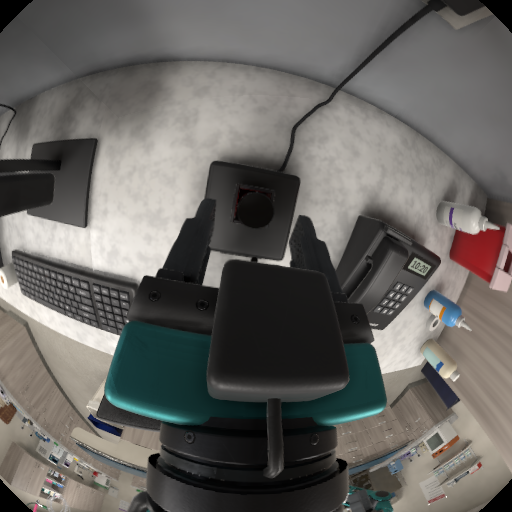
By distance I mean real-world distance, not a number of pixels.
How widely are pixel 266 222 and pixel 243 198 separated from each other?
1.05 inches

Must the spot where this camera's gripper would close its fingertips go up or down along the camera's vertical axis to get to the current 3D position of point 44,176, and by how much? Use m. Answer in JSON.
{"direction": "up", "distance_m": 0.032}

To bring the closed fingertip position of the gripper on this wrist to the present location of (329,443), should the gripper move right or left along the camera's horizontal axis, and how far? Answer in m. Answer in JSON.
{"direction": "right", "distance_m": 0.022}

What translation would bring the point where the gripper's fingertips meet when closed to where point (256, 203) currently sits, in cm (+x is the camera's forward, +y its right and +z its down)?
(0.1, 0.1, -1.5)

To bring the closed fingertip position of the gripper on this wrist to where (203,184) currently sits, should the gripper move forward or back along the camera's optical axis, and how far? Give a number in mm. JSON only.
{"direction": "forward", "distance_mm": 124}

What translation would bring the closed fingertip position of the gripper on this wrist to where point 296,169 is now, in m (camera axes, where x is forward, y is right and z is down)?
(0.126, 0.061, -0.102)

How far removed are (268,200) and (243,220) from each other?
25 mm

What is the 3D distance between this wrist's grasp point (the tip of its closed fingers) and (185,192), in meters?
0.18

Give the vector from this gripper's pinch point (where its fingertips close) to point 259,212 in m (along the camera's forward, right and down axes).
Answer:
(0.003, 0.004, -0.008)

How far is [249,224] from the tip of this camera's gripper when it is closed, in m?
0.007

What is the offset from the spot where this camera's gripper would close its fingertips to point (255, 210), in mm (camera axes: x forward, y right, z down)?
(3, 0, -9)

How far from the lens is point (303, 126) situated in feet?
0.86

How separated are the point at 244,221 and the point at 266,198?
0.03 meters

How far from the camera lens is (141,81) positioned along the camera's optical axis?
211 mm

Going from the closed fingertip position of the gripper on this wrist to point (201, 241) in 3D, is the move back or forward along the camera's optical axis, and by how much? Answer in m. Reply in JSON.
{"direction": "back", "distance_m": 0.049}

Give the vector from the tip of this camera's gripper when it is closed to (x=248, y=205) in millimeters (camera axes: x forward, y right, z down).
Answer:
(1, -5, -13)

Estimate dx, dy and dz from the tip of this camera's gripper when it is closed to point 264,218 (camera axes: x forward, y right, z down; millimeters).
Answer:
(5, 8, -3)

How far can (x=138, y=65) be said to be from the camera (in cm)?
19.8

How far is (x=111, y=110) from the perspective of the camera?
0.725ft

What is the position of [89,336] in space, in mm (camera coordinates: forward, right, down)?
(356, -407, 197)
